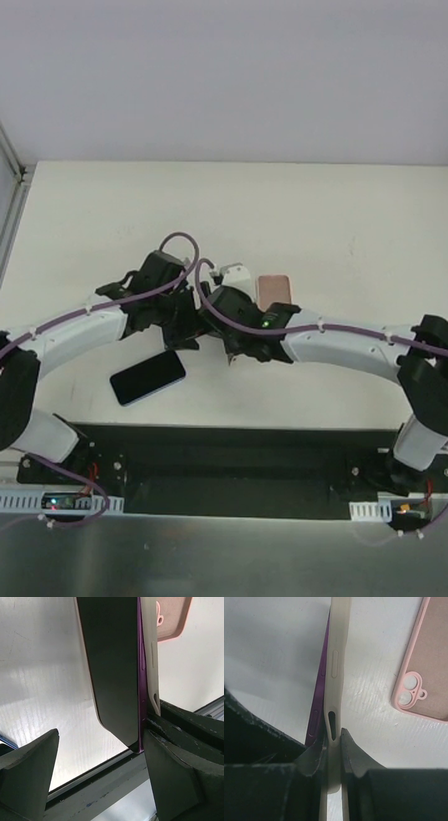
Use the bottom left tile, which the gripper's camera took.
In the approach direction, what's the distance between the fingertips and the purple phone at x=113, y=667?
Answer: About 1.3 inches.
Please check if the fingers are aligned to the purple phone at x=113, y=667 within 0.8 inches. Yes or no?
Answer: no
